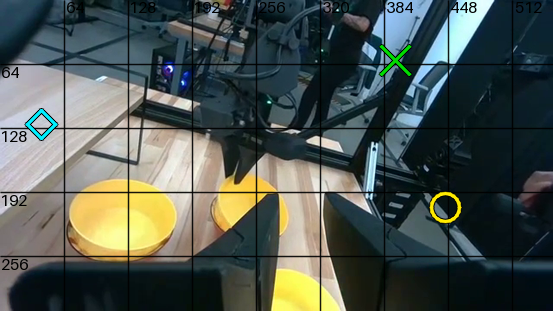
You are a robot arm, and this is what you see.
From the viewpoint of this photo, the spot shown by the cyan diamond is 0.32 m away.
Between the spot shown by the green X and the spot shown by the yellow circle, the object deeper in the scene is the spot shown by the green X.
